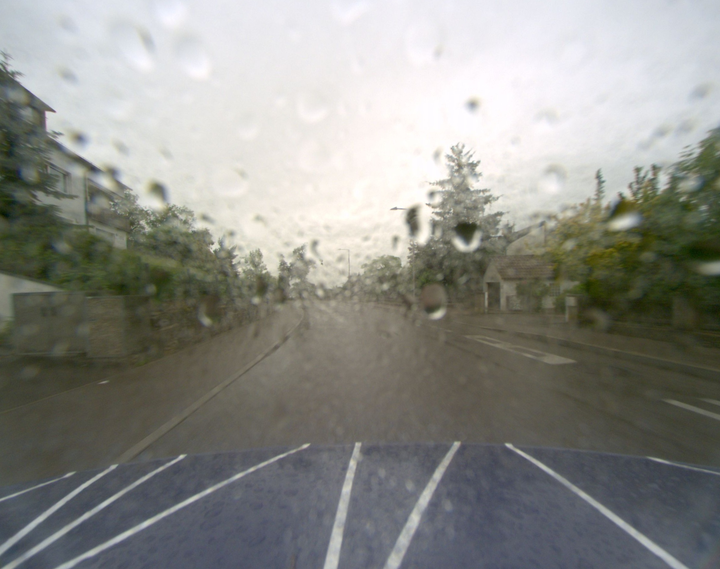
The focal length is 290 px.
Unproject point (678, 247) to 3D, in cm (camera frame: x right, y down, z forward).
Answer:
(844, -98, 784)

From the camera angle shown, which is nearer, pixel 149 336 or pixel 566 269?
pixel 149 336

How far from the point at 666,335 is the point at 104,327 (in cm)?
1343

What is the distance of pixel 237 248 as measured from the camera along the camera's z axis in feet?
160

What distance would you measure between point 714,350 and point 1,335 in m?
15.1

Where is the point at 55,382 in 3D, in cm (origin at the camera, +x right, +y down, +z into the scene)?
(-542, 174, 512)

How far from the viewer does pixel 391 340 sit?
10.2m

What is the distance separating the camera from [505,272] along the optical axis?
21.1 metres

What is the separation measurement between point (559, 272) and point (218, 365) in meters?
10.7

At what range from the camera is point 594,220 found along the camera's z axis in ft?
32.4

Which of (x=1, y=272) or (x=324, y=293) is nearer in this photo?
(x=1, y=272)

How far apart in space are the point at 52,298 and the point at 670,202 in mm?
14833

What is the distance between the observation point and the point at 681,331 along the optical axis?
7.41 meters

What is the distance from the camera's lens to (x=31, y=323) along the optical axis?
5.75 meters

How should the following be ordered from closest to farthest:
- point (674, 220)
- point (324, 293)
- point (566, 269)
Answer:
point (674, 220)
point (566, 269)
point (324, 293)

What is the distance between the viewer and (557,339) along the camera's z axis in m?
8.39

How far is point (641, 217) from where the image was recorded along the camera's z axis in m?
8.55

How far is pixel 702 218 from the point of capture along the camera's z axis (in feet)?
26.1

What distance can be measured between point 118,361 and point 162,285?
3.24m

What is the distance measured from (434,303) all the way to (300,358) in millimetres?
18974

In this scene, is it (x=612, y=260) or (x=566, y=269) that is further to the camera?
(x=566, y=269)

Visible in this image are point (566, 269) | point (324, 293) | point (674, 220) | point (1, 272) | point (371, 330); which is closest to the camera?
point (1, 272)

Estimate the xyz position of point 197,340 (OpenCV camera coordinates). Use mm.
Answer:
(-4935, 1714, 8781)
